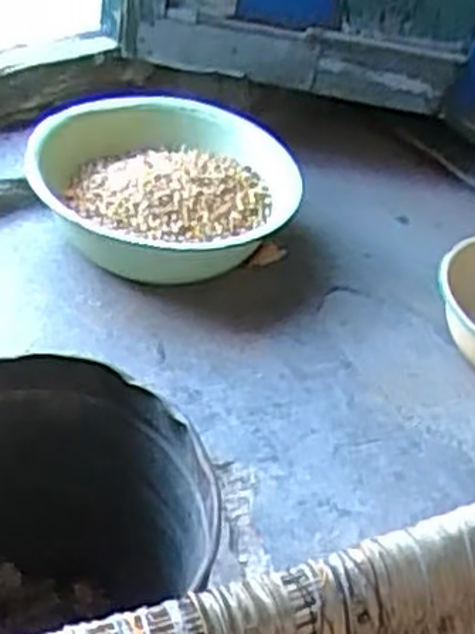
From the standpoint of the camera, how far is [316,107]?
54.75 inches

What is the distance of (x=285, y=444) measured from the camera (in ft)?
3.289

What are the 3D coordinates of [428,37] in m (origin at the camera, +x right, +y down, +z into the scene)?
(0.254, -0.372, 1.302)

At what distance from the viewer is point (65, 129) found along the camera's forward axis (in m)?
1.252

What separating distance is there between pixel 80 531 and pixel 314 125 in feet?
2.861

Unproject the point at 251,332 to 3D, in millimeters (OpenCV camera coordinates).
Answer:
(16, 21, 1128)

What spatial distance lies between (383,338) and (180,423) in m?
0.620

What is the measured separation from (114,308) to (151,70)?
417 millimetres

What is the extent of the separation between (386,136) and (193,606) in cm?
117.8

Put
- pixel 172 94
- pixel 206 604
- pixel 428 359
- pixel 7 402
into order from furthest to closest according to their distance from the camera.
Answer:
pixel 172 94 → pixel 428 359 → pixel 7 402 → pixel 206 604

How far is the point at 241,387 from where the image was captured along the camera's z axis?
1.056 metres

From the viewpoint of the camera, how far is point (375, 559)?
15.20 inches

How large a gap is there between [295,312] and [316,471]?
251 millimetres

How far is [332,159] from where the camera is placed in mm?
1465

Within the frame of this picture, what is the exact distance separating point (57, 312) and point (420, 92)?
2.025 feet

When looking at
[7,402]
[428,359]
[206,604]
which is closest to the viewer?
[206,604]

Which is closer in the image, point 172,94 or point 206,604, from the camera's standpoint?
point 206,604

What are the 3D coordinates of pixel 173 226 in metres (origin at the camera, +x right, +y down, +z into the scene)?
(-0.083, -0.113, 1.158)

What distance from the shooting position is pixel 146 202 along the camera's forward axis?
1.165 metres

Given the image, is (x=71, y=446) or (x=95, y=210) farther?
(x=95, y=210)

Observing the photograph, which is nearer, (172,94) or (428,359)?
(428,359)

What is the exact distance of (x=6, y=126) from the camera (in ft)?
4.144

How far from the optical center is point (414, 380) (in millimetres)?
1126
